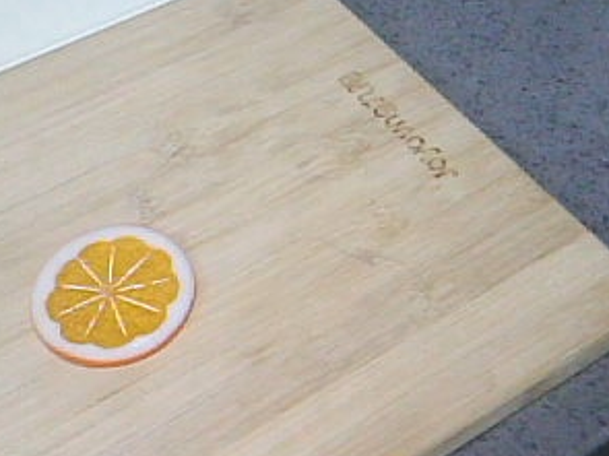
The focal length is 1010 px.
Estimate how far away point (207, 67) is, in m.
0.433
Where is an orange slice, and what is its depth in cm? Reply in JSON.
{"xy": [112, 296], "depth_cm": 35.5}
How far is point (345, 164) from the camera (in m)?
0.393
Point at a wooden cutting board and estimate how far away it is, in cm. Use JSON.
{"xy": [397, 287], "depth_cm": 35.6}
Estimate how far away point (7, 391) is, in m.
0.336
